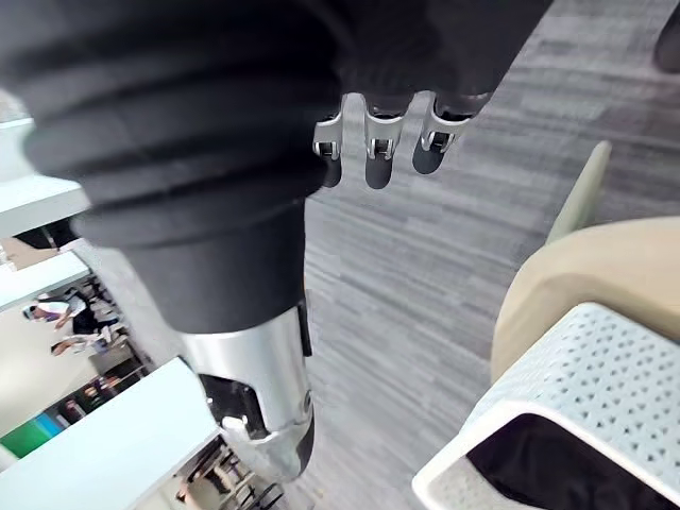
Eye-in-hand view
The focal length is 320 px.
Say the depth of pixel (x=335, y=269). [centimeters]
115.6 centimeters
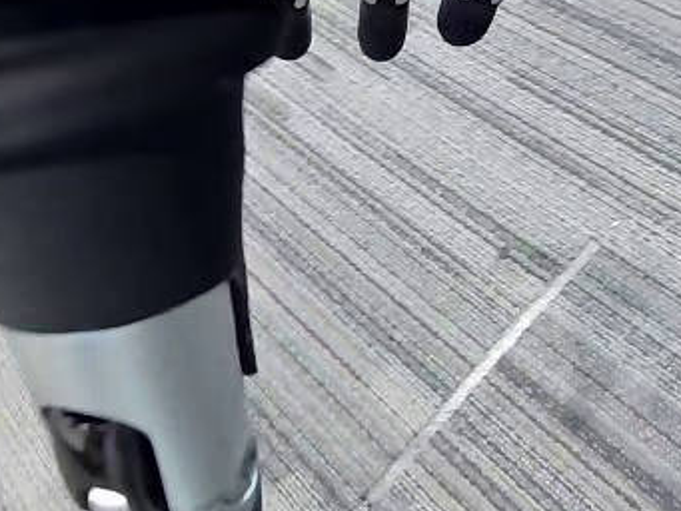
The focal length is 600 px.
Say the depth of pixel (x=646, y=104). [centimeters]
51.4 centimeters
